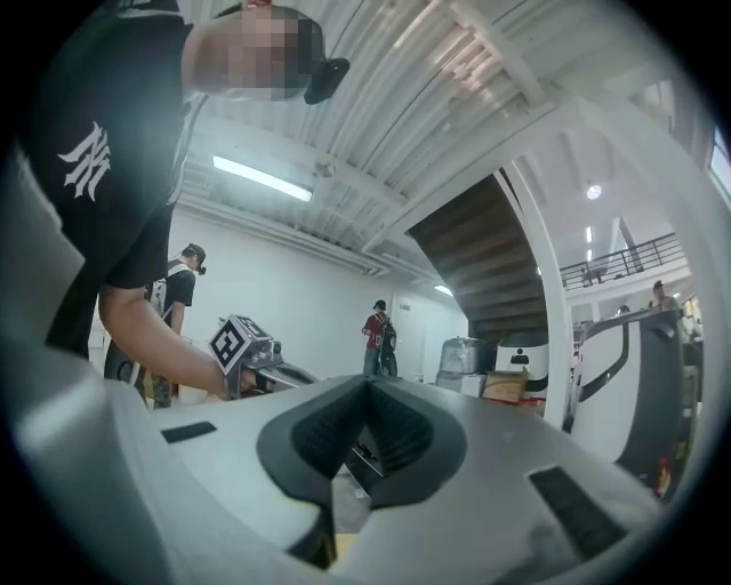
Query: What distance is the spot at pixel (279, 170) from the camera at? [meters] Round it. Return JSON.
Result: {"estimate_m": 1.7}
Query: What distance is the spot at pixel (282, 301) from the camera at? [meters] Round it. Return JSON.
Result: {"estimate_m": 2.6}
Query: What distance is the spot at pixel (226, 202) from the camera at? [meters] Round it. Return JSON.
Result: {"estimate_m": 2.2}
Query: What distance is the spot at pixel (300, 334) from the camera at? [meters] Round it. Return JSON.
Result: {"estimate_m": 2.6}
Query: What distance is the spot at pixel (224, 219) from the camera at? [meters] Round it. Return JSON.
Result: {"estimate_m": 2.2}
